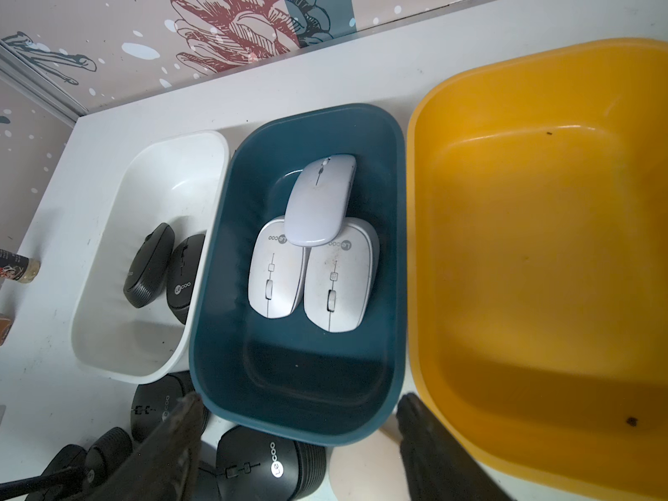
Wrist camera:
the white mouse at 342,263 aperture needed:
58 mm
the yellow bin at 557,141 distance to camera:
233 mm
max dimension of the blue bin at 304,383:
247 mm
